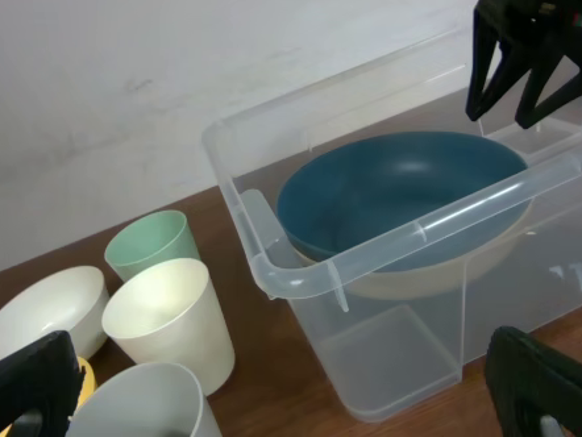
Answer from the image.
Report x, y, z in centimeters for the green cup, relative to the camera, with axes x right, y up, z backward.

(-13.4, -3.5, -40.1)

